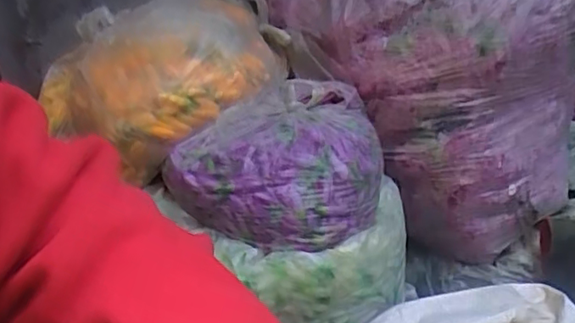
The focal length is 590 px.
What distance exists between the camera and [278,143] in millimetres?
761

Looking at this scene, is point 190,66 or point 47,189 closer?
point 47,189

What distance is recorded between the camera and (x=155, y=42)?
0.796 m

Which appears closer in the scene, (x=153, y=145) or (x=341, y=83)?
(x=153, y=145)

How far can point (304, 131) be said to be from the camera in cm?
77.3

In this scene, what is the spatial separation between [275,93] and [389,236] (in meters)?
0.255

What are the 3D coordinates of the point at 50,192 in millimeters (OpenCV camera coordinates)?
(-125, 17, 311)

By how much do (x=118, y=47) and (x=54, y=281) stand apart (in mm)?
547

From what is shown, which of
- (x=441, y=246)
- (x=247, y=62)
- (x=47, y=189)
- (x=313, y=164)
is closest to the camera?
(x=47, y=189)

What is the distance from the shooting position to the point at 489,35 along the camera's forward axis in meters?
0.810

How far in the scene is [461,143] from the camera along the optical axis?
0.863 meters

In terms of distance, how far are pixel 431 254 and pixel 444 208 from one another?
0.365 ft

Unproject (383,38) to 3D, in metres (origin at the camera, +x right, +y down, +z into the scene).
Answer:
(0.137, -0.175, 0.851)

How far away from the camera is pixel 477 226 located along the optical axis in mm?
908

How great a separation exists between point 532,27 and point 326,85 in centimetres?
28.9

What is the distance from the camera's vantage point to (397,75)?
0.838 meters

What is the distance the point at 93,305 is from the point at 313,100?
565mm

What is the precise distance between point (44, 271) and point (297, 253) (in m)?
0.452

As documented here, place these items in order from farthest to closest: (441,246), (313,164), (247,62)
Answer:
(441,246) > (247,62) > (313,164)

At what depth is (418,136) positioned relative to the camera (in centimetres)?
87.4

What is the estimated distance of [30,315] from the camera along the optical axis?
31.8 cm

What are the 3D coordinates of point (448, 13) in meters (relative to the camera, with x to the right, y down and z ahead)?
(0.222, -0.204, 0.826)

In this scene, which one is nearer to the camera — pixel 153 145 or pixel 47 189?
pixel 47 189
